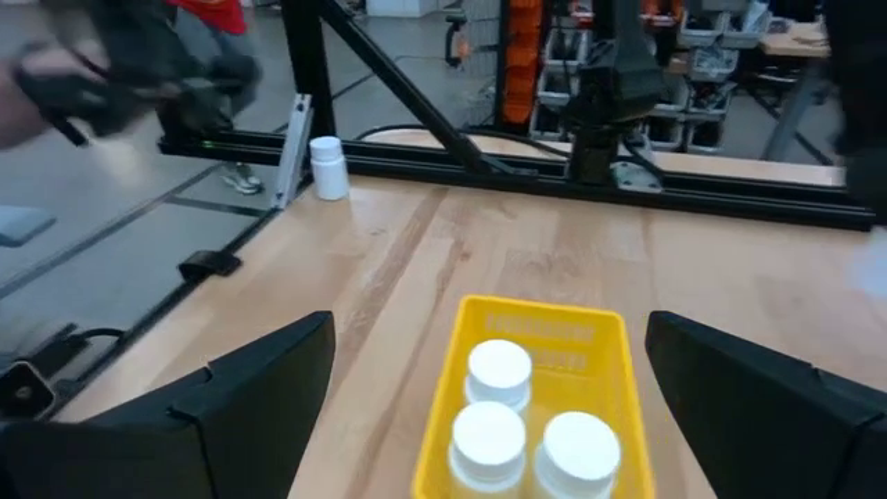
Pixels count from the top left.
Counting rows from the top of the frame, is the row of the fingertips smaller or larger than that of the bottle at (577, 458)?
The row number is smaller for the fingertips.
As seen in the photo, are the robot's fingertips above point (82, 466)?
Yes.
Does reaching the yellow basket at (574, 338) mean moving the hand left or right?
The answer is right.
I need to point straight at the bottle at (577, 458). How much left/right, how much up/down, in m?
Adjust 0.051 m right and 0.107 m down.
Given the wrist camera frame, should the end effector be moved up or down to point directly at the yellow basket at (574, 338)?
Down from the camera's view.
